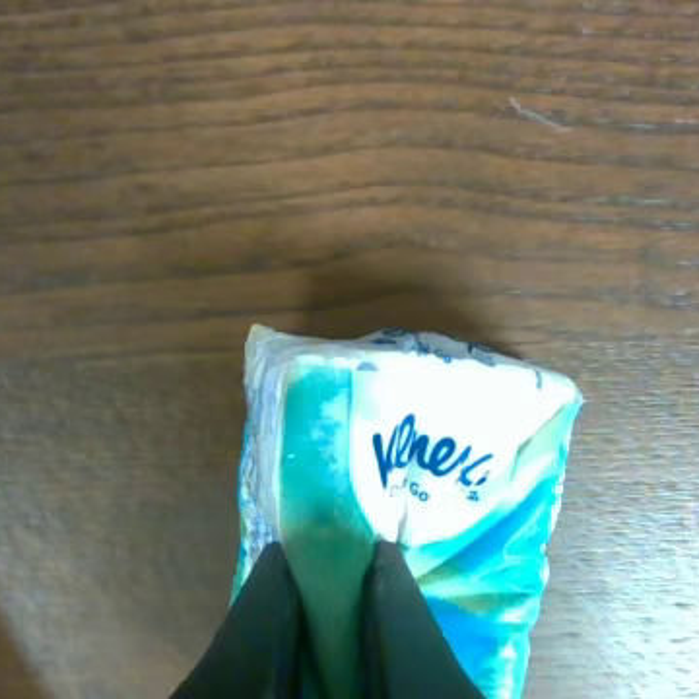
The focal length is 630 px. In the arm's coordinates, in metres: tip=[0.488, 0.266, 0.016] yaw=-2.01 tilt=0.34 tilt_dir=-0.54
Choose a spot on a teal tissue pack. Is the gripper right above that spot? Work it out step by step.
Teal tissue pack: at (461, 484)
Spot straight below the gripper: (327, 578)
Error right in the picture ≈ 0.020 m
Error up in the picture ≈ 0.015 m
Picture right, in the arm's axes = (cos(yaw), sin(yaw)) = (cos(-2.01), sin(-2.01)) = (-0.425, -0.905)
Picture up, in the arm's axes = (-sin(yaw), cos(yaw)) = (0.905, -0.425)
Move = error right * picture right + error up * picture up = 0.020 * (-0.425, -0.905) + 0.015 * (0.905, -0.425) = (0.005, -0.024) m
Target = tip + move = (0.488, 0.266) + (0.005, -0.024) = (0.493, 0.242) m
Distance to move = sqrt(0.005^2 + (-0.024)^2) = 0.025 m
Lined up (within 0.02 m)? 0.025 >= 0.02, so no
